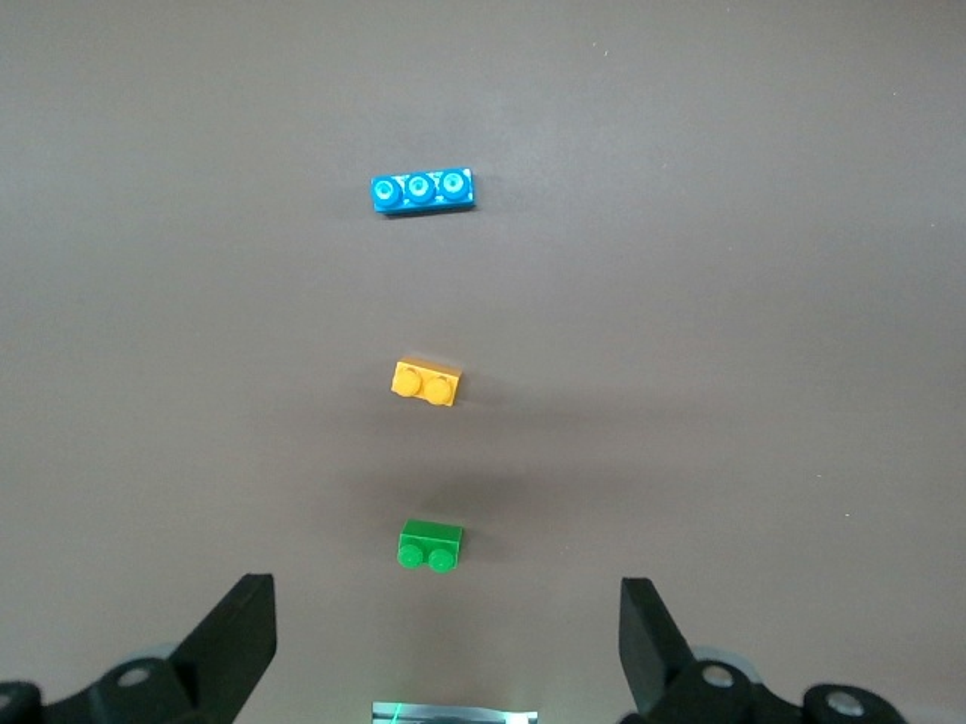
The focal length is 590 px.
On which side, left or right, of the fingers is the yellow block?
Left
How deep is the yellow block relative to the fingertips, in the gripper's pointing direction?
41 centimeters
